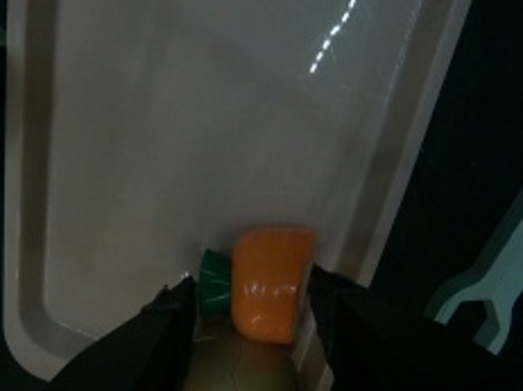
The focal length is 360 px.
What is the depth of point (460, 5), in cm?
12.6
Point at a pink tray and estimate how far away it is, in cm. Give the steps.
Location: (193, 118)
Opposite edges: (5, 169), (413, 169)
Size in pixels = 413 - 5 = 408 px
Actual size ≈ 16.1 cm
Distance = focal length × actual size / size in pixels = 360 × 16.1 / 408 = 14.2 cm
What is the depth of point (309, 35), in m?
0.136
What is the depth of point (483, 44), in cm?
14.0
